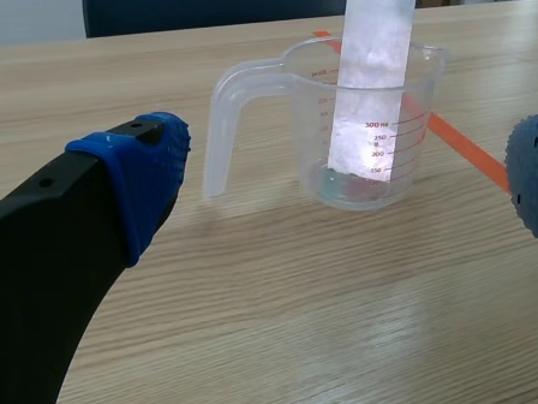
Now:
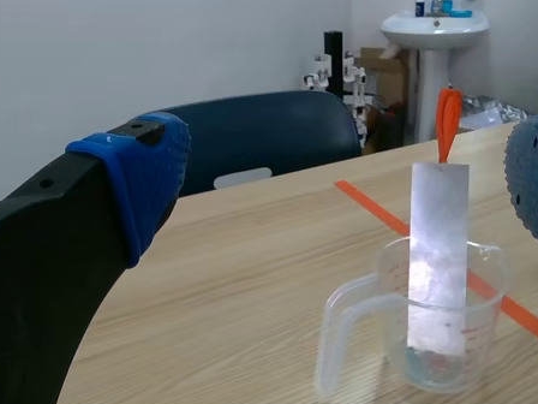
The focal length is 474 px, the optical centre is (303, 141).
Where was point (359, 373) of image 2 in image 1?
[263, 186]
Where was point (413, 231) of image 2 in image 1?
[347, 29]
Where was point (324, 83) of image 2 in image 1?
out of view
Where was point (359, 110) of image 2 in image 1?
hidden
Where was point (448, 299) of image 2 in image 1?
[380, 115]
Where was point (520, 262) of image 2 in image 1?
[496, 112]
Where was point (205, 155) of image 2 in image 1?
[189, 6]
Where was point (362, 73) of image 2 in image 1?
out of view
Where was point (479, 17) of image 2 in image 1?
out of view
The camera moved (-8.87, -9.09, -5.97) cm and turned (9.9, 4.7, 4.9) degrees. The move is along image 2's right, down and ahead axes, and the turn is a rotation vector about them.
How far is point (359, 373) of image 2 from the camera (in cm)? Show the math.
In image 1: (263, 186)
Lens distortion: small
Corrected for the turn = (263, 186) rotated by (-9.9, -4.7, -4.9) degrees = (229, 277)
Parallax in x = 229 - 359 = -130 px
Pixels from centre = 229 - 303 = -74 px
Depth = (focal length * move right - pixels from centre * move ahead) / parallax = (474 * (-8.87) - (-74) * (-5.97)) / (-130) = (-4204.38 - 441.78) / (-130) = -4646.16 / (-130) = 35.7 cm
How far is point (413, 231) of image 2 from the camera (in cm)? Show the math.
In image 1: (347, 29)
Lens distortion: small
Corrected for the turn = (347, 29) rotated by (-9.9, -4.7, -4.9) degrees = (301, 111)
Parallax in y = 111 - 231 = -120 px
Pixels from centre = 111 - 141 = -30 px
Depth = (focal length * move down - pixels from centre * move ahead) / parallax = (474 * (-9.09) - (-30) * (-5.97)) / (-120) = (-4308.66 - 179.1) / (-120) = -4487.76 / (-120) = 37.4 cm
